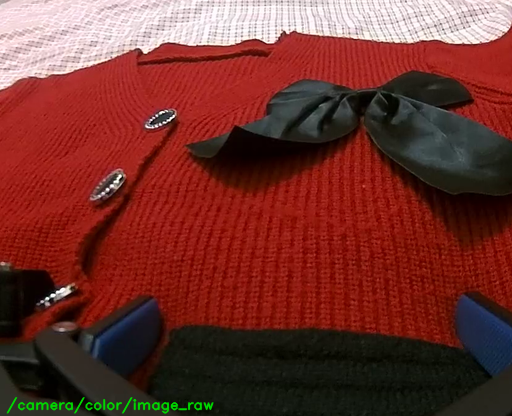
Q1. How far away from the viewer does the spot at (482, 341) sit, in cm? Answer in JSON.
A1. {"estimate_cm": 10.3}

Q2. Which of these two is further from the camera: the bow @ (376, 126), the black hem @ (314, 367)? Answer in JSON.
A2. {"estimate": "bow"}

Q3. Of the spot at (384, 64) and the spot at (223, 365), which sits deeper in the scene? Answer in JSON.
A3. {"estimate": "spot at (384, 64)"}

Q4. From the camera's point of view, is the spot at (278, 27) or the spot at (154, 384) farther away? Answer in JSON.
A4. {"estimate": "spot at (278, 27)"}

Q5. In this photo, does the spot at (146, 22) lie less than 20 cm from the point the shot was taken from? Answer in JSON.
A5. {"estimate": false}

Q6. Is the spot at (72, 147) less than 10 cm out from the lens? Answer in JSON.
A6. {"estimate": false}

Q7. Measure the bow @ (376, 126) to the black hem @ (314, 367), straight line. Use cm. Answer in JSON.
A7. {"estimate_cm": 13.1}

